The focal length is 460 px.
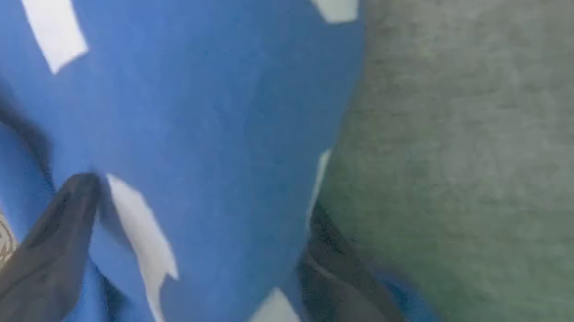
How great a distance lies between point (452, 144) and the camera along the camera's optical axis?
0.083m

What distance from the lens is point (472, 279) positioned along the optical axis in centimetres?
9.2

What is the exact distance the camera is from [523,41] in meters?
0.070

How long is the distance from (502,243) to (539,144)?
19 mm

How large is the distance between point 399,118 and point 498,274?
0.031 m

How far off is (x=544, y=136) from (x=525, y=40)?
0.046 ft

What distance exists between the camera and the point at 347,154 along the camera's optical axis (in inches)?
3.80

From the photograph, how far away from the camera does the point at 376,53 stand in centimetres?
8.3

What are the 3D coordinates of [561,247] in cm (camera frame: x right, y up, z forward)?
(4.0, -1.3, 8.0)

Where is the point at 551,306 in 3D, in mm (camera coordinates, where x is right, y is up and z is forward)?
(41, -23, 86)

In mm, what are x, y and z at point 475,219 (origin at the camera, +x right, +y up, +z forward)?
(31, -10, 86)

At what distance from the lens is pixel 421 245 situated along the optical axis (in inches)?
3.77

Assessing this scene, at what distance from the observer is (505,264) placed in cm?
8.7

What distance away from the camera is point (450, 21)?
7.4 cm

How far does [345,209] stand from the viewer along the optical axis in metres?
0.104
